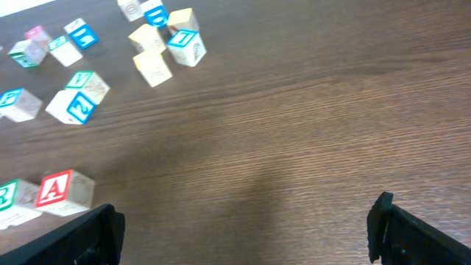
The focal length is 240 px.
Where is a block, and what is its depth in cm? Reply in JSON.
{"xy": [64, 199], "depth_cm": 20.2}
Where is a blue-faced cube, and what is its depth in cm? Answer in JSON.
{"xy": [79, 30], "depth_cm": 37.3}
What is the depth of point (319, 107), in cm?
22.7
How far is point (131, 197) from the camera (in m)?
0.223
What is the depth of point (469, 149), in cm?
17.7
